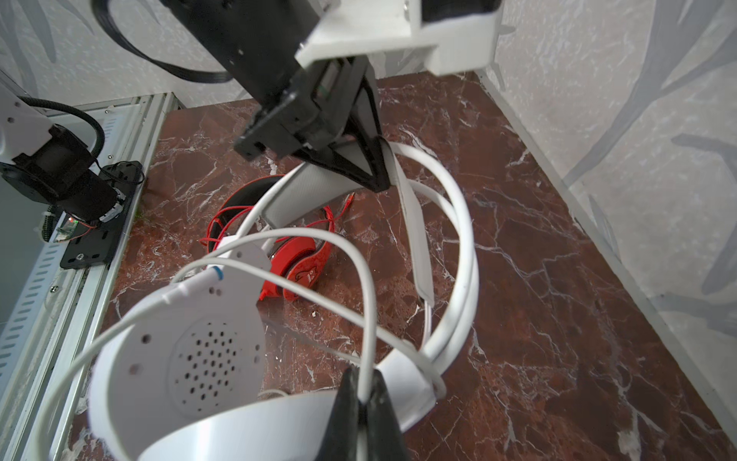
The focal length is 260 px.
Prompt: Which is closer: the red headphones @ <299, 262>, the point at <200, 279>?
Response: the point at <200, 279>

